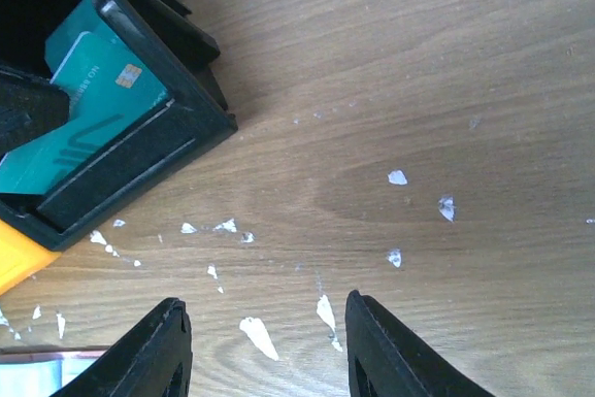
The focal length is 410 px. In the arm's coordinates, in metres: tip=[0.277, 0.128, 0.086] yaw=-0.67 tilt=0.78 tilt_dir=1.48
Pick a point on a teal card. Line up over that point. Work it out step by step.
Teal card: pixel (110, 87)
Going straight down, the gripper lands at: (358, 290)
Gap right in the image ≈ -0.088 m
Gap up in the image ≈ 0.085 m
Image right, in the arm's axes = (cos(yaw), sin(yaw)) = (cos(-0.67), sin(-0.67)) = (0.784, -0.621)
Image up, in the arm's axes = (-sin(yaw), cos(yaw)) = (0.621, 0.784)
Move = gap right × image right + gap up × image up = -0.088 × (0.784, -0.621) + 0.085 × (0.621, 0.784) = (-0.016, 0.121) m
New position = tip + move = (0.277, 0.128) + (-0.016, 0.121) = (0.261, 0.249) m
Distance to move = √((-0.016)² + 0.121²) = 0.122 m
Already lined up (within 0.02 m)? 0.122 ≥ 0.02, so no
